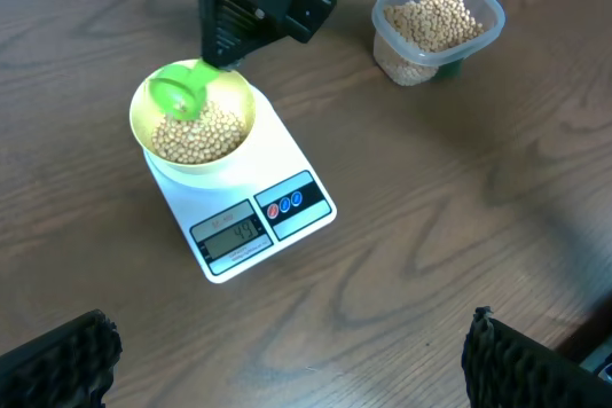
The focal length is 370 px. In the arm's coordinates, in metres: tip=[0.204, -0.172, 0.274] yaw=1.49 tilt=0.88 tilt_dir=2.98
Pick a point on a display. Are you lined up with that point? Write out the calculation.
Display: pixel (240, 233)
Going straight down, the gripper lands at: (264, 362)
Gap right in the image ≈ -0.030 m
Gap up in the image ≈ 0.119 m
Image right, in the arm's axes = (cos(yaw), sin(yaw)) = (cos(1.49), sin(1.49)) = (0.081, 0.997)
Image up, in the arm's axes = (-sin(yaw), cos(yaw)) = (-0.997, 0.081)
Move = gap right * image right + gap up * image up = -0.030 * (0.081, 0.997) + 0.119 * (-0.997, 0.081) = (-0.121, -0.020) m
Goal = tip + move = (0.204, -0.172) + (-0.121, -0.020) = (0.083, -0.192) m
Length of the move = sqrt((-0.121)^2 + (-0.020)^2) = 0.123 m
Lined up (within 0.02 m)? 0.123 >= 0.02, so no
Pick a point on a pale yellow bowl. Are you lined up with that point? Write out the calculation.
Pale yellow bowl: pixel (229, 92)
Going straight down, the gripper lands at: (264, 362)
Gap right in the image ≈ -0.049 m
Gap up in the image ≈ 0.256 m
Image right, in the arm's axes = (cos(yaw), sin(yaw)) = (cos(1.49), sin(1.49)) = (0.081, 0.997)
Image up, in the arm's axes = (-sin(yaw), cos(yaw)) = (-0.997, 0.081)
Move = gap right * image right + gap up * image up = -0.049 * (0.081, 0.997) + 0.256 * (-0.997, 0.081) = (-0.259, -0.028) m
Goal = tip + move = (0.204, -0.172) + (-0.259, -0.028) = (-0.055, -0.200) m
Length of the move = sqrt((-0.259)^2 + (-0.028)^2) = 0.261 m
Lined up (within 0.02 m)? 0.261 >= 0.02, so no
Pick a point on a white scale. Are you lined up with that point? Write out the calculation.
White scale: pixel (250, 210)
Going straight down, the gripper lands at: (264, 362)
Gap right in the image ≈ -0.022 m
Gap up in the image ≈ 0.143 m
Image right, in the arm's axes = (cos(yaw), sin(yaw)) = (cos(1.49), sin(1.49)) = (0.081, 0.997)
Image up, in the arm's axes = (-sin(yaw), cos(yaw)) = (-0.997, 0.081)
Move = gap right * image right + gap up * image up = -0.022 * (0.081, 0.997) + 0.143 * (-0.997, 0.081) = (-0.144, -0.010) m
Goal = tip + move = (0.204, -0.172) + (-0.144, -0.010) = (0.060, -0.182) m
Length of the move = sqrt((-0.144)^2 + (-0.010)^2) = 0.144 m
Lined up (within 0.02 m)? 0.144 >= 0.02, so no
